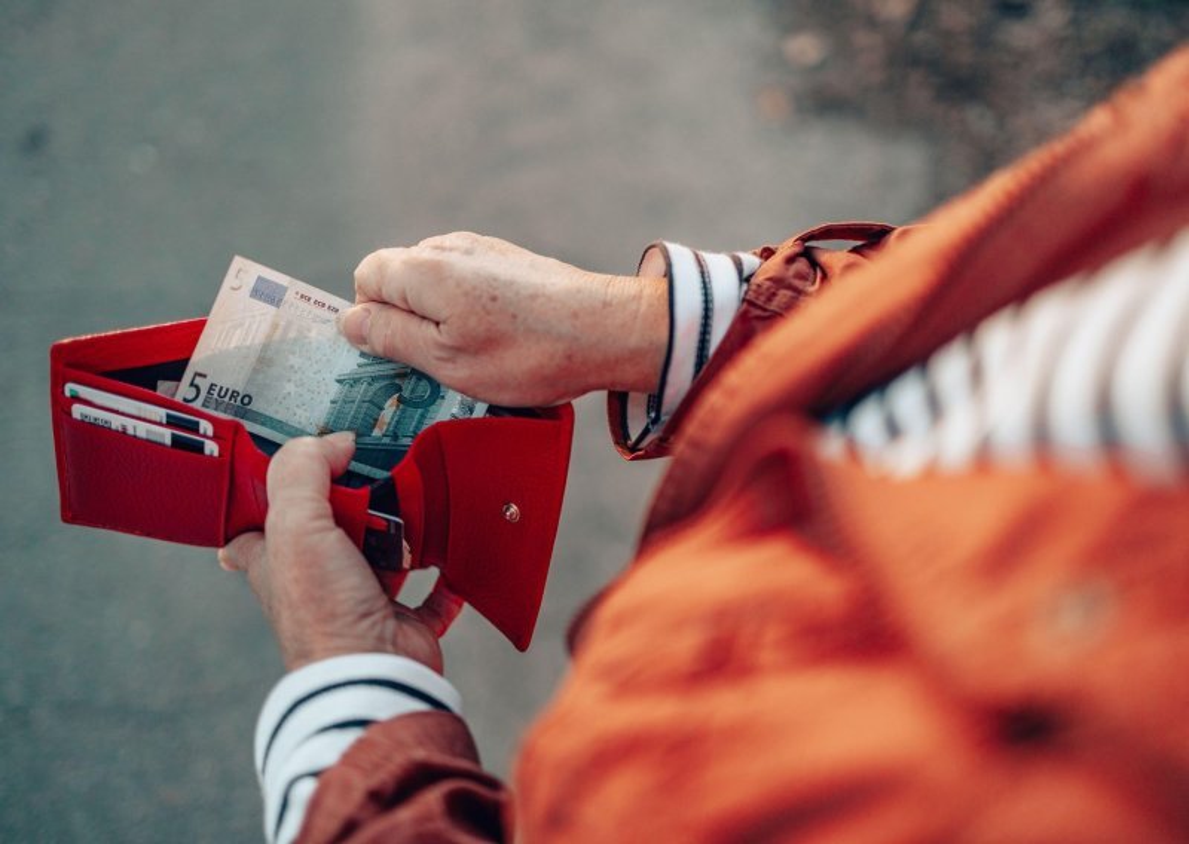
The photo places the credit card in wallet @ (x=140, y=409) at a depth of 21.5 inches.
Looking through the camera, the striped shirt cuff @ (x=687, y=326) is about 21.8 inches away.
